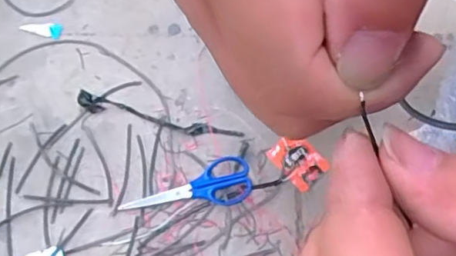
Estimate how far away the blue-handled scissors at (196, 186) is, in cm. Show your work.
Edges: (121, 210), (236, 155)
Physical span across the line of sight: about 15.8 cm
Span in the image = sqrt((236 - 121)^2 + (210 - 155)^2) = 127 px
Focal length: about 580 px
Distance from the camera = focal length * physical span / span in the image = 580 * 15.8 / 127 = 72.2 cm
